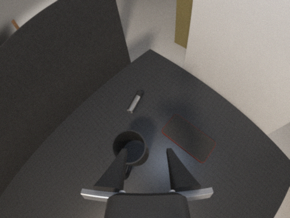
Seen from the camera, the battery at pixel column 134, row 101 lies at a depth of 40.7 centimetres.
From the viewpoint of this photo, the phone at pixel column 189, row 138 is 35.8 centimetres away.
Between the point at column 270, row 83 and the mug at pixel column 132, row 147, the one that lies farther from the camera is the point at column 270, row 83.
Along the camera's viewing axis, the point at column 197, row 212 is 27.5 centimetres out.
Of the point at column 55, row 197 and the point at column 258, row 74, nearest the camera position is the point at column 55, row 197.
The Euclidean distance from the point at column 197, row 212 to the mug at pixel column 132, row 147 measures 24.8 centimetres.
